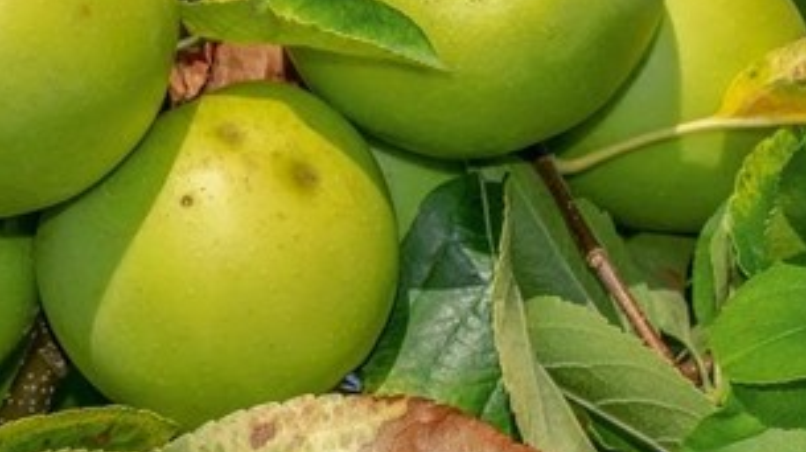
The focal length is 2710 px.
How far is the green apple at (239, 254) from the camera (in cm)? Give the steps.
Edge pixels: (34, 254), (398, 254)
True size ≈ 6.4 cm
Size in the image = 398 - 34 = 364 px
Depth = focal length * true size / size in the image = 2710 * 6.4 / 364 = 47.6 cm
